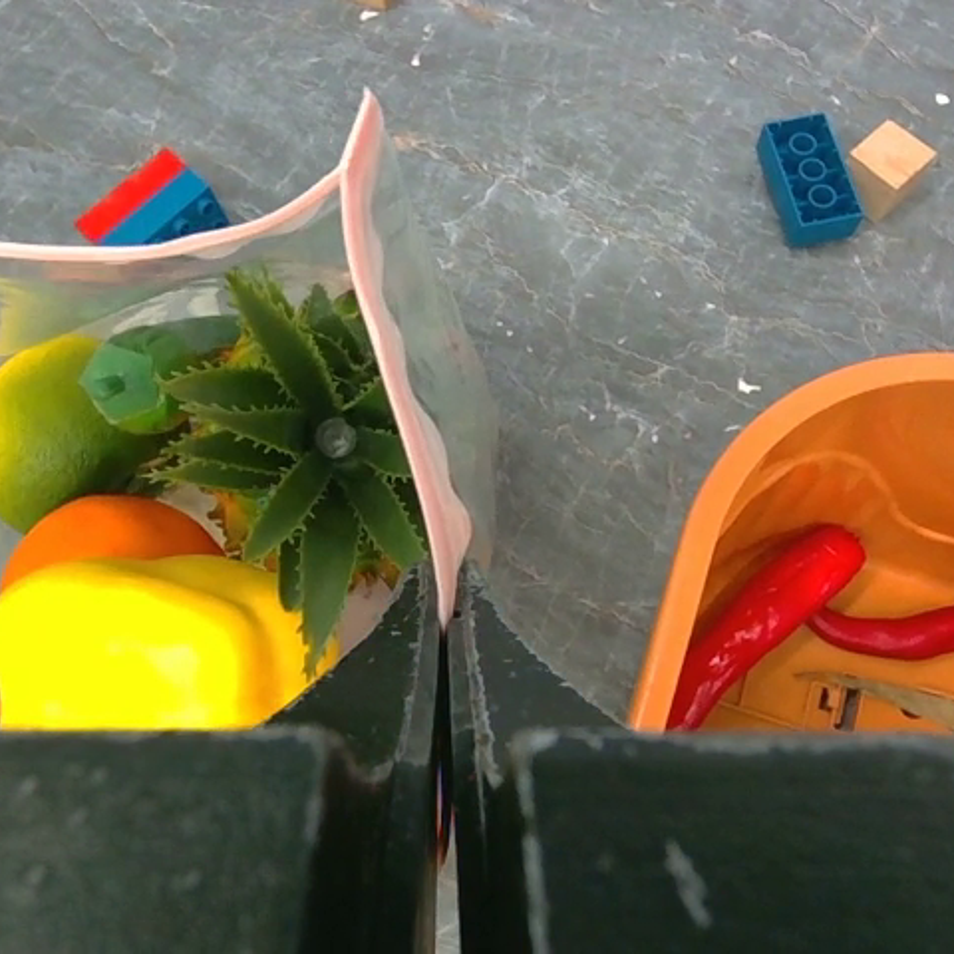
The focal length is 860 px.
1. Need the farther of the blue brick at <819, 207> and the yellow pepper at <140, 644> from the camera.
the blue brick
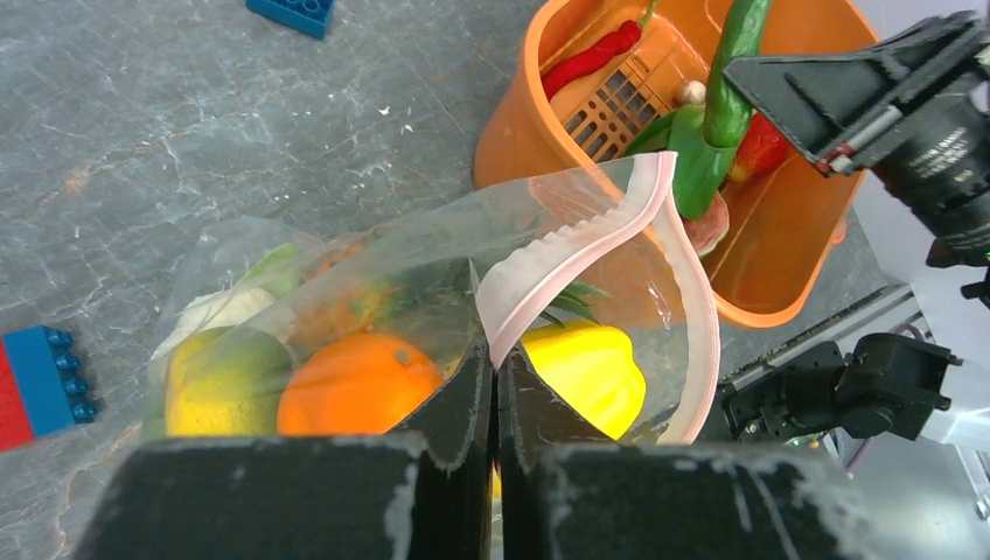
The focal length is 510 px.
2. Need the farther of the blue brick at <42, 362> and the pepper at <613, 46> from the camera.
the pepper
